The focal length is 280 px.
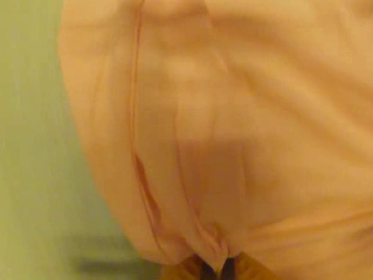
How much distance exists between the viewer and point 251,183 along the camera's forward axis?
13.4cm

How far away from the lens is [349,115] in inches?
5.24

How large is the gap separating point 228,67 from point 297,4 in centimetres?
6.4

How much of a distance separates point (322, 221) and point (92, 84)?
0.488 feet

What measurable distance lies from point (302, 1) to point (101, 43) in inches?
4.63

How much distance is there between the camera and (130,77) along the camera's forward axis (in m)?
0.13

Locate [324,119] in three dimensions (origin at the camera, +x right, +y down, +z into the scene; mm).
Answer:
(72, -12, 132)

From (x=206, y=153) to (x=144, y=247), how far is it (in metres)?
0.06

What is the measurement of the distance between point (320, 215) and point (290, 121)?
62 millimetres

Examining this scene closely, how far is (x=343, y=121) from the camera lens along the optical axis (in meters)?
0.13

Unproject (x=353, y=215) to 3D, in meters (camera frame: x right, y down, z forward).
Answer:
(0.097, 0.051, 0.136)

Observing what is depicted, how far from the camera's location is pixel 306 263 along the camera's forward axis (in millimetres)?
137

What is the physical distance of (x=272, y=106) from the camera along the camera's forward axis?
0.13 m

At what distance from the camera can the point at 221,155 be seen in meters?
0.13

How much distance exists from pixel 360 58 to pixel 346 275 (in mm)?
156

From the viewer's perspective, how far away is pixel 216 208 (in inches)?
4.99

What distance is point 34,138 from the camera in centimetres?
15.0

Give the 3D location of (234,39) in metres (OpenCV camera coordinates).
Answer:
(0.024, -0.059, 0.133)
